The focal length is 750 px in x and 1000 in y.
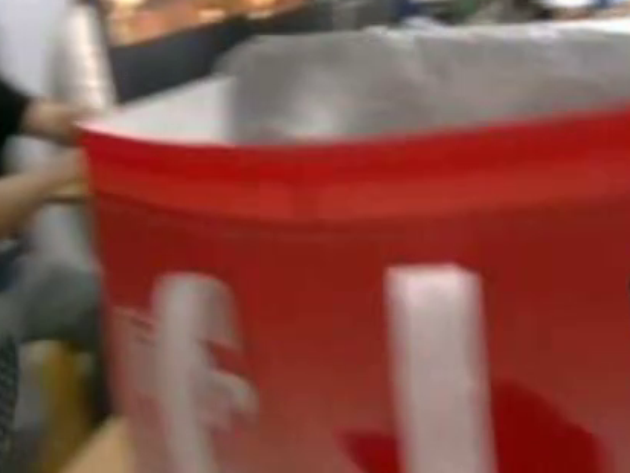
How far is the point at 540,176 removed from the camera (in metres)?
0.234

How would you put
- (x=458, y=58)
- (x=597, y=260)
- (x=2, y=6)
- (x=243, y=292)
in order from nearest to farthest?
(x=597, y=260) < (x=243, y=292) < (x=458, y=58) < (x=2, y=6)

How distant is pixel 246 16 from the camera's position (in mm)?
1438

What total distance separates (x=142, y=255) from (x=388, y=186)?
0.112 meters

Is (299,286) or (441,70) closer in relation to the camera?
(299,286)

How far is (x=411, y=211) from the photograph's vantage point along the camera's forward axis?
0.249 metres

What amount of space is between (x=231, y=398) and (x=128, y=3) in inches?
44.37

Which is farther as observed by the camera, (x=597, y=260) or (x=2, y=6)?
(x=2, y=6)

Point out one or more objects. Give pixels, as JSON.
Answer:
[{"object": "takeout bag", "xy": [443, 470]}]

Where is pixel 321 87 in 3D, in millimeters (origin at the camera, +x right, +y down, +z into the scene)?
(3, -68, 454)

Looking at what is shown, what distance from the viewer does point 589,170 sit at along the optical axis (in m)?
0.230

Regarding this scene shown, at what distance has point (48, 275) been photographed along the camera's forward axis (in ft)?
6.391

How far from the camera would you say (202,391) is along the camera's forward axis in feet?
1.006

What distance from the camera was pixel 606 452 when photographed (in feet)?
0.840

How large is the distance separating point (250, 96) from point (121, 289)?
169 mm

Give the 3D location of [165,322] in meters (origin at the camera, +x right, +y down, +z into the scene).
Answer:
(-0.063, 0.027, 0.305)

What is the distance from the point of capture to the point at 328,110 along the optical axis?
45.4cm
